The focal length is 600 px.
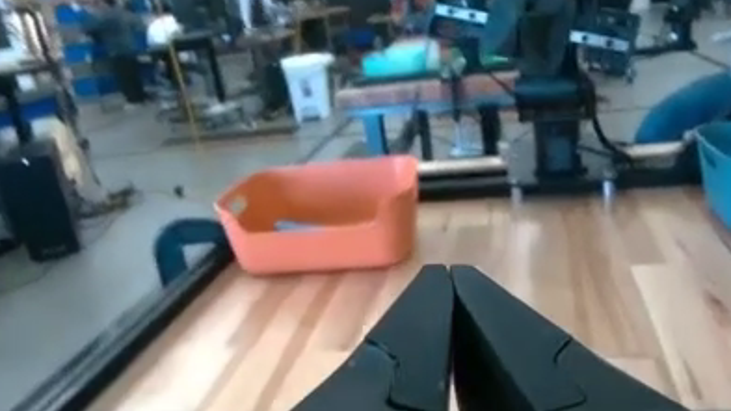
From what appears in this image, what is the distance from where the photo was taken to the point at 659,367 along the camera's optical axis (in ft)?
1.275

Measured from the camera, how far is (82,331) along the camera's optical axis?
98.16 inches

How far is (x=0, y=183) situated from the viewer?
3.349m

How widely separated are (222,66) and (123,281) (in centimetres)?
242.0

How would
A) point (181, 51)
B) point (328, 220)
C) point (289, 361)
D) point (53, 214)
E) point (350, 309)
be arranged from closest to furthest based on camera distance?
1. point (289, 361)
2. point (350, 309)
3. point (328, 220)
4. point (53, 214)
5. point (181, 51)

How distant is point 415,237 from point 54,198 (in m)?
3.287

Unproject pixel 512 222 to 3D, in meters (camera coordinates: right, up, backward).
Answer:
(0.162, -0.018, -0.657)

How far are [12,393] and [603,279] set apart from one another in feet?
7.329

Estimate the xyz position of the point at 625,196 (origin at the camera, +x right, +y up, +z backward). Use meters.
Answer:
(0.299, 0.011, -0.675)

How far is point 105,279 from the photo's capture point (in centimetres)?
299.6

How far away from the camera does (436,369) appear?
2.64 inches

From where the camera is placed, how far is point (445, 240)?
2.106 ft

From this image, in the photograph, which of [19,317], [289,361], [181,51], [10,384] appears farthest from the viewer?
[181,51]

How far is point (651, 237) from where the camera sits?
0.567 meters

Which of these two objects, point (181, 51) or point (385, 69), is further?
point (181, 51)

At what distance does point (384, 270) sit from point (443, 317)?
1.691 feet

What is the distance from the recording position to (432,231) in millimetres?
670

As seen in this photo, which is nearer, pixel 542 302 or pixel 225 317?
pixel 542 302

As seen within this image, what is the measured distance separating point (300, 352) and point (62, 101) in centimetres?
457.4

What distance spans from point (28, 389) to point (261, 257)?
1.953 metres

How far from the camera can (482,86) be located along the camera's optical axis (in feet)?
5.623

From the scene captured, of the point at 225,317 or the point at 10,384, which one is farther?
the point at 10,384

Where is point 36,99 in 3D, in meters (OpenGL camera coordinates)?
(-2.249, 0.728, -4.207)
